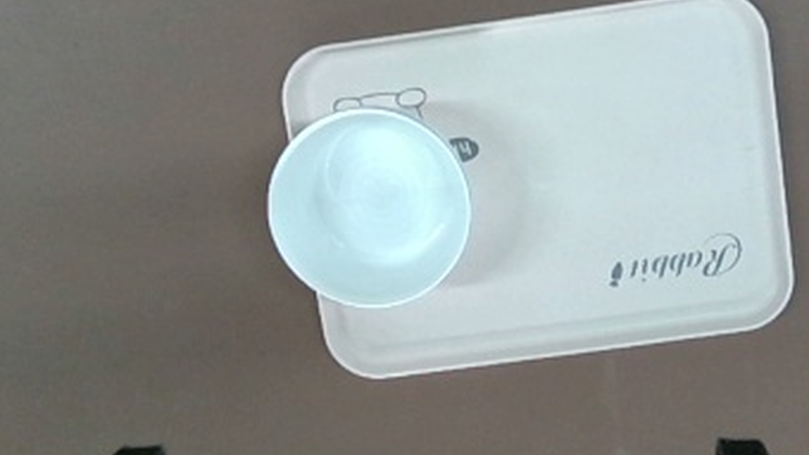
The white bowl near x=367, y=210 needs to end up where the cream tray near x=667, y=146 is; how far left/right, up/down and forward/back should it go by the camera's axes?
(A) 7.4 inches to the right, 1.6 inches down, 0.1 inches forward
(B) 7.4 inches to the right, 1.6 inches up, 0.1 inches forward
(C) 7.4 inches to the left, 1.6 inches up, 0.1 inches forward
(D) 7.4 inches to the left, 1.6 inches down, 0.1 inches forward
B
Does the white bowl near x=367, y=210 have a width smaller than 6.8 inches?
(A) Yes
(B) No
A
